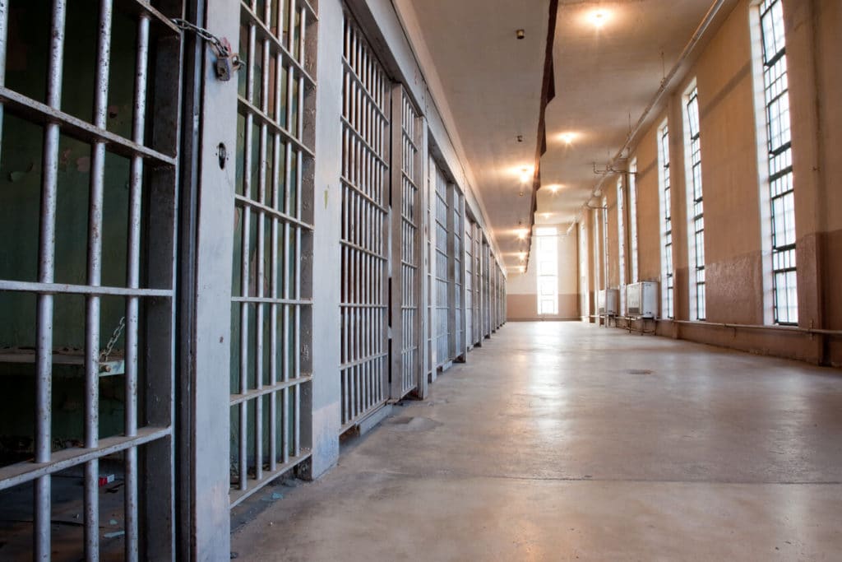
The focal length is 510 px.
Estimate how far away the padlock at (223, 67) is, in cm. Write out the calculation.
Edge pixels: (223, 56), (223, 81)
Physical span ≈ 9.6 cm
Span in the image = 81 − 56 = 25 px
Distance from the camera = focal length × physical span / span in the image = 510 × 9.6 / 25 = 195.8 cm
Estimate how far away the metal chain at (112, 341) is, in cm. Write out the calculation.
Edge pixels: (125, 318), (100, 361)
Physical span ≈ 30.2 cm
Span in the image = √((125 − 100)² + (361 − 318)²) = 50 px
Distance from the camera = focal length × physical span / span in the image = 510 × 30.2 / 50 = 308.0 cm
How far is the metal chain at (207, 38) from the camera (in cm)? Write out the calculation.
Edge pixels: (175, 18), (240, 69)
Physical span ≈ 30.5 cm
Span in the image = √((240 − 175)² + (69 − 18)²) = 83 px
Distance from the camera = focal length × physical span / span in the image = 510 × 30.5 / 83 = 187.4 cm
